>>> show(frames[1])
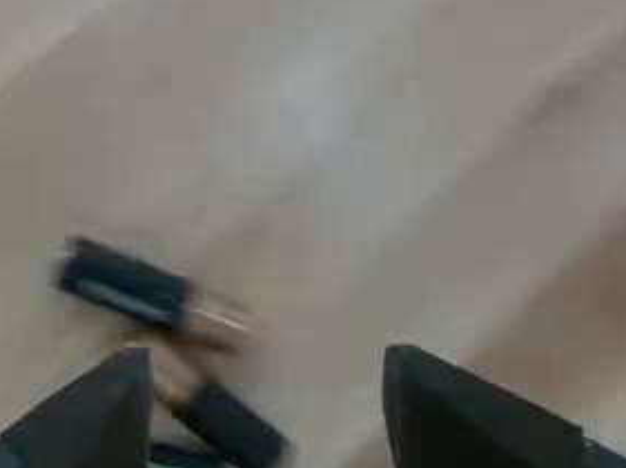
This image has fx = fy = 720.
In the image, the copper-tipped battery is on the left.
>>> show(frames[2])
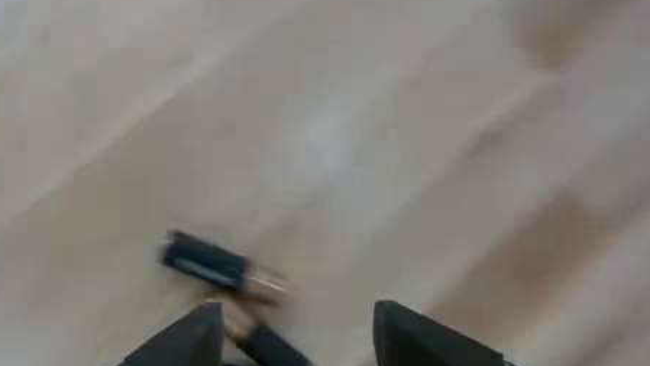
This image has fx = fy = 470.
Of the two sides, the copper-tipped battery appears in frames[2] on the left.
